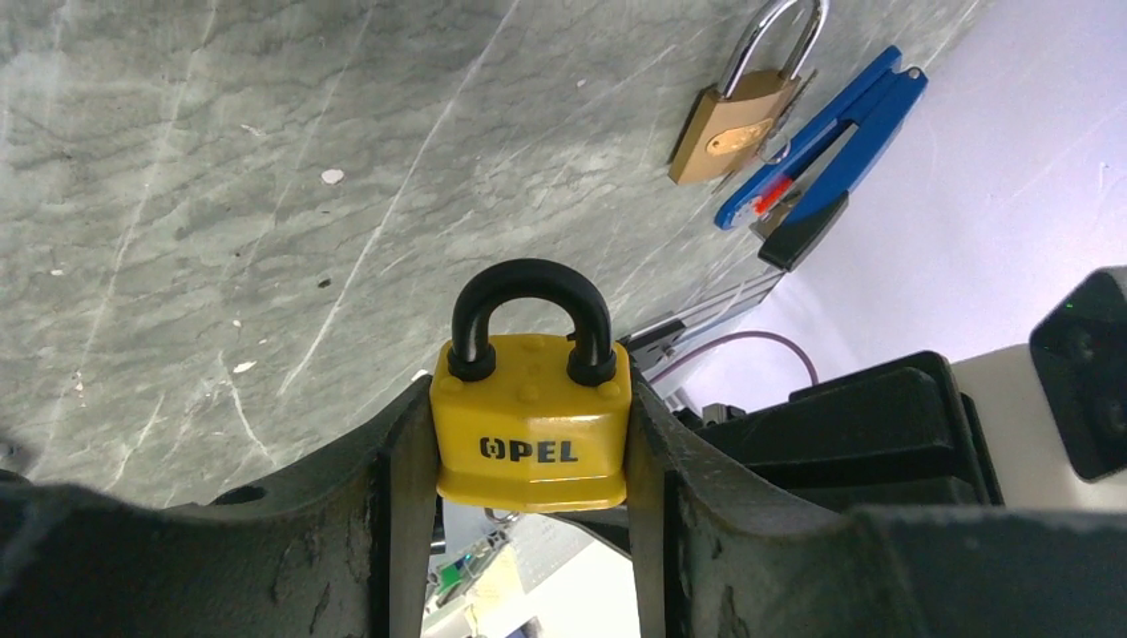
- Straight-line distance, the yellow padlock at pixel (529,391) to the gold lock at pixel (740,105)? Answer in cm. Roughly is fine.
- 21 centimetres
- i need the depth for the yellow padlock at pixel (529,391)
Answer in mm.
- 122 millimetres
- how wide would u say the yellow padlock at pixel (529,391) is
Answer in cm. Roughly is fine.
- 4 centimetres
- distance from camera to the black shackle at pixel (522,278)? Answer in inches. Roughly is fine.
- 4 inches
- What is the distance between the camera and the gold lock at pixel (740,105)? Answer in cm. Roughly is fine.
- 27 centimetres
